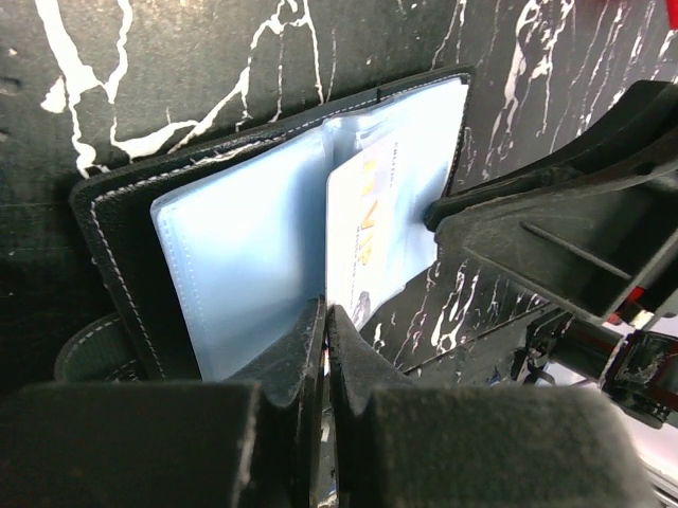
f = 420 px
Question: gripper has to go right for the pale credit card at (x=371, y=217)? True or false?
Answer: True

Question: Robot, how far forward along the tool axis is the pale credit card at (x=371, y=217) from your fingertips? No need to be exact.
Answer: ~3 cm

